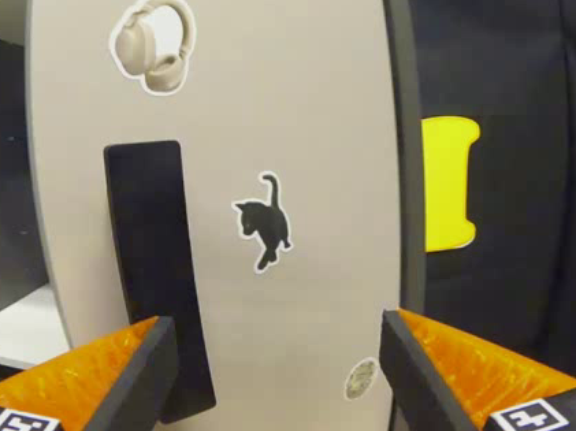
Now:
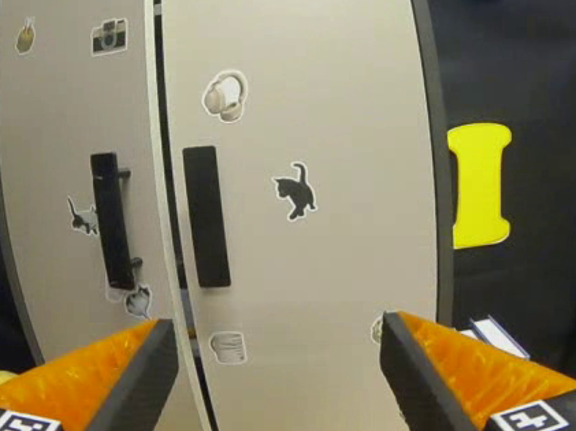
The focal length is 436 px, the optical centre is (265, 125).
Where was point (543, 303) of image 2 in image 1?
[509, 313]
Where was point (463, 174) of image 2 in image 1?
[428, 171]
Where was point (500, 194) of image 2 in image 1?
[466, 195]
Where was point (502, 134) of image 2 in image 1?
[470, 130]
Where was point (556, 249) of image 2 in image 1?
[523, 256]
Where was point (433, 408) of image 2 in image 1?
on the gripper
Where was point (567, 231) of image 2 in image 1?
[535, 234]
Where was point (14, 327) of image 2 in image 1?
out of view
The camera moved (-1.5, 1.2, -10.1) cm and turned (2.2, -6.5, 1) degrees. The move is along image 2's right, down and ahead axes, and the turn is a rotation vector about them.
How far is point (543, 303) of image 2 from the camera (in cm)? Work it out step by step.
Same point in image 1: (509, 313)
Lens distortion: too large to triangulate
Depth: about 89.2 cm
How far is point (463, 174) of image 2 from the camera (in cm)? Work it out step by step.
Same point in image 1: (428, 171)
Lens distortion: too large to triangulate
Depth: about 92.4 cm
